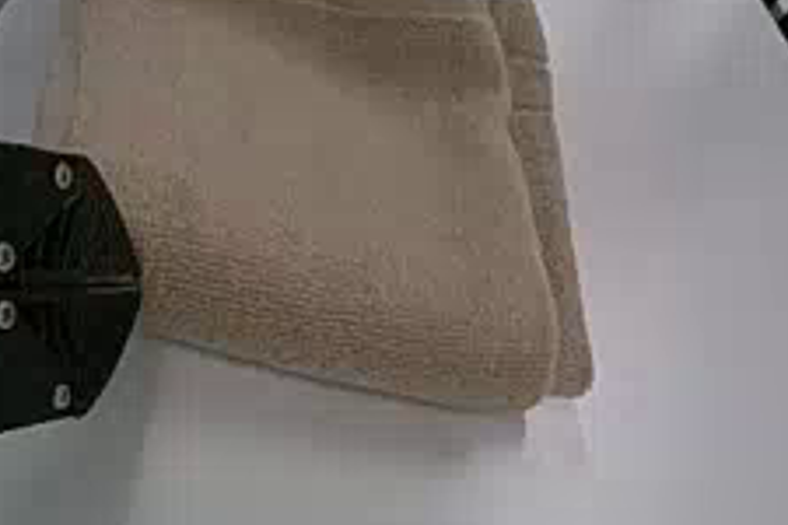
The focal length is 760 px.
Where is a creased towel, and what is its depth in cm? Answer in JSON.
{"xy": [302, 82], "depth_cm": 28.0}
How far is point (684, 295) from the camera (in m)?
0.374
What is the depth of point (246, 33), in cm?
28.0
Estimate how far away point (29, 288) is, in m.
0.162
